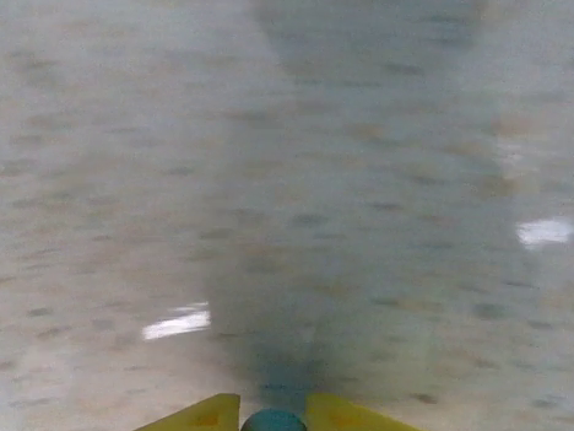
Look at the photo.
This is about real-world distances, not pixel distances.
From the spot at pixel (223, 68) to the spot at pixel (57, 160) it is 3.3 cm.
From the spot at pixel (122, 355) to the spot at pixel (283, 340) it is 3.5 cm.
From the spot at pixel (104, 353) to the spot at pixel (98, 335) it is 0.5 cm.
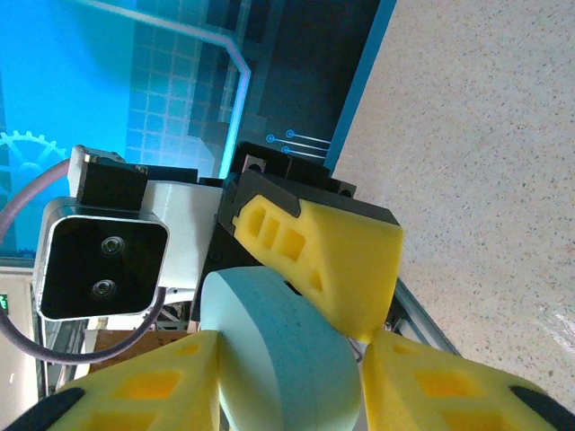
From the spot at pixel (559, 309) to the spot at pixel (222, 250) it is 31.3 cm.
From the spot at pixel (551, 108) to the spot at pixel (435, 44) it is 21.6 cm.
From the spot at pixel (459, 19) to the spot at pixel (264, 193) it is 48.1 cm.
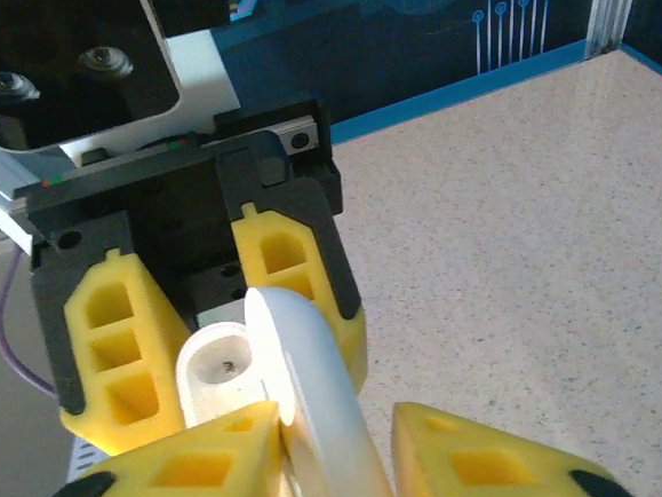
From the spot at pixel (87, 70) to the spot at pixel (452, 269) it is 46.0 cm.
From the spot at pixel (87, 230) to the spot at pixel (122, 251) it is 1.3 cm.
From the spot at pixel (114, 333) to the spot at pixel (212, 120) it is 6.7 cm.
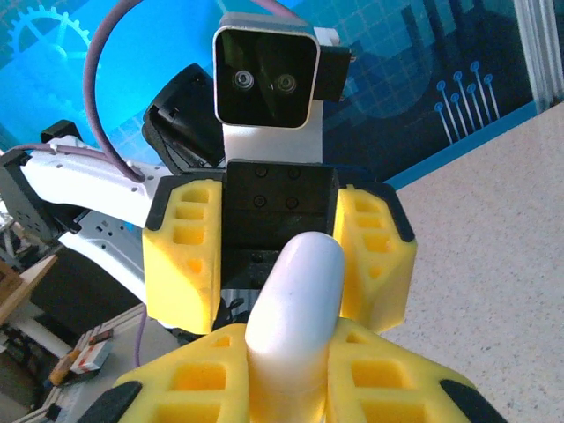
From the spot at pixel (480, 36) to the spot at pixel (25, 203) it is 81.7 cm.
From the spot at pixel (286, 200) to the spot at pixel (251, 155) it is 3.1 cm.
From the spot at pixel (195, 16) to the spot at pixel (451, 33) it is 49.3 cm.
